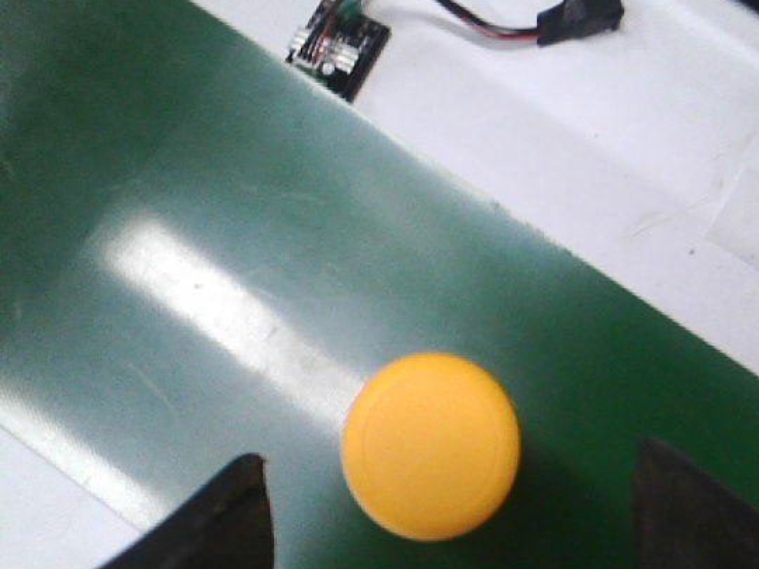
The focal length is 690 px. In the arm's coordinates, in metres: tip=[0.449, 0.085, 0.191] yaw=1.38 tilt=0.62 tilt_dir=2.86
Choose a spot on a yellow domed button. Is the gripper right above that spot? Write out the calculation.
Yellow domed button: pixel (429, 454)
Going straight down, the gripper lands at: (454, 501)
Error right in the image ≈ -0.005 m
Error up in the image ≈ 0.010 m
Image right, in the arm's axes = (cos(yaw), sin(yaw)) = (cos(1.38), sin(1.38)) = (0.190, 0.982)
Image up, in the arm's axes = (-sin(yaw), cos(yaw)) = (-0.982, 0.190)
Move = error right · image right + error up · image up = -0.005 · (0.190, 0.982) + 0.010 · (-0.982, 0.190) = (-0.011, -0.003) m
Goal = tip + move = (0.449, 0.085) + (-0.011, -0.003) = (0.438, 0.082) m
Length of the move = √((-0.011)² + (-0.003)²) = 0.011 m
Lined up (within 0.02 m)? 0.011 < 0.02, so yes
